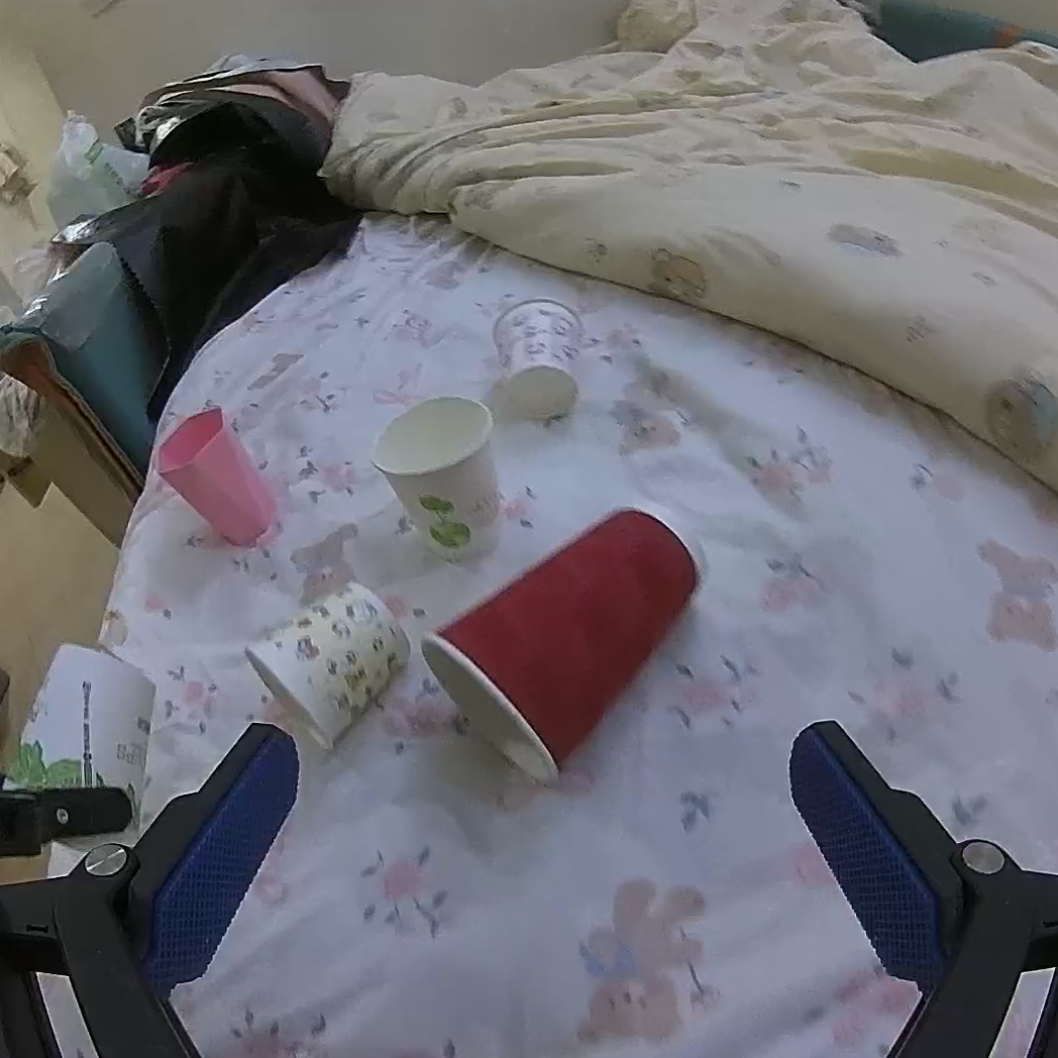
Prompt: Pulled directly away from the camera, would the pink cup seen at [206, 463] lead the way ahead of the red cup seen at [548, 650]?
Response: yes

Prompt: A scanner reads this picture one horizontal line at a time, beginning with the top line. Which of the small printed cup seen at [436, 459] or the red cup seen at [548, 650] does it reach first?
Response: the small printed cup

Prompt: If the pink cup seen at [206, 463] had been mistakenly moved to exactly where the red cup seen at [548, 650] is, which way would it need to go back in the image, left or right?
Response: left

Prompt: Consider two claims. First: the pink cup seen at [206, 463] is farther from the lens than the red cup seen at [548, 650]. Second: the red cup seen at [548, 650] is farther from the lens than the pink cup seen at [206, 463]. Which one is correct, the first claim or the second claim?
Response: the first claim

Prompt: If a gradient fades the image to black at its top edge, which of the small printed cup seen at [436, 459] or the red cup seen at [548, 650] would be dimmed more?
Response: the small printed cup

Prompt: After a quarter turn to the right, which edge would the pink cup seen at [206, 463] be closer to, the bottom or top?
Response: top

